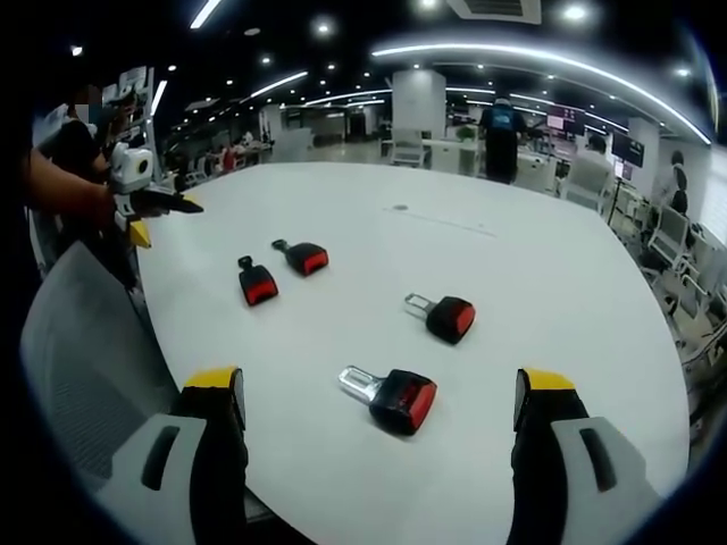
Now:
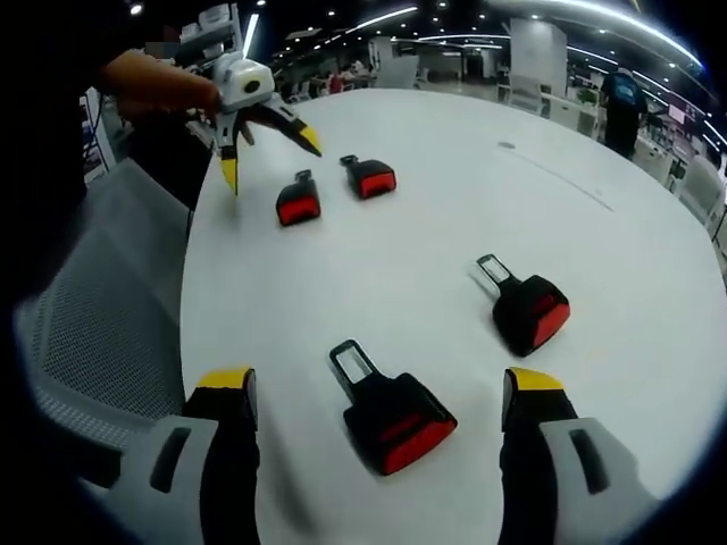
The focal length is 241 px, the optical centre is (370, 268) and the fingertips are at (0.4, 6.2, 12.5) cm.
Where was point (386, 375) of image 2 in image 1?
[381, 376]
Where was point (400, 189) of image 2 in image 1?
[330, 262]
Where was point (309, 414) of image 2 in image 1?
[343, 422]
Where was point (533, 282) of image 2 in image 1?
[445, 300]
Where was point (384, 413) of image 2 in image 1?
[393, 396]
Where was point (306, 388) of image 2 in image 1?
[332, 407]
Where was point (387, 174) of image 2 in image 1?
[321, 253]
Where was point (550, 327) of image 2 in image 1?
[465, 321]
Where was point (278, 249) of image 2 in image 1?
[256, 324]
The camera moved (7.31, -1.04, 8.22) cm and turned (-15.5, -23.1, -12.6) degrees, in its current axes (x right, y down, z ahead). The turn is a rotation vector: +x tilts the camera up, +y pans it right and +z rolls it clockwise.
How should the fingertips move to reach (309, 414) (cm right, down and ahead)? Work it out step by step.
In image 1: (343, 422)
Lens distortion: large, but it mostly cancels out here
Without the rotation = (343, 422) rotated by (15.5, 23.1, 12.6) degrees = (416, 345)
Disparity in x = 416 - 309 = 107 px
Pixels from centre = 416 - 370 = 46 px
Depth = (focal length * move right - pixels from centre * move ahead) / disparity = (241 * 7.31 - 46 * 8.22) / 107 = (1761.71 - 378.12) / 107 = 1383.59 / 107 = 12.9 cm
Right of the camera: about -3.9 cm
Down from the camera: about 9.3 cm
From the fingertips = (right, down, depth) - fingertips = (-3.9, 9.3, 12.9) - (0.4, 6.2, 12.5) = (-4.3, 3.1, 0.4) cm
Between the fingers? no
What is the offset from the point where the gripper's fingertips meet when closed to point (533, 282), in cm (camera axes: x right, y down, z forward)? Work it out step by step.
In image 1: (445, 300)
Lens distortion: too large to triangulate
Depth by eye: about 15.4 cm
Right of the camera: about 12.5 cm
Down from the camera: about 1.0 cm
From the fingertips = (right, down, depth) - fingertips = (12.5, 1.0, 15.4) - (0.4, 6.2, 12.5) = (12.1, -5.2, 2.9) cm
Between the fingers? no
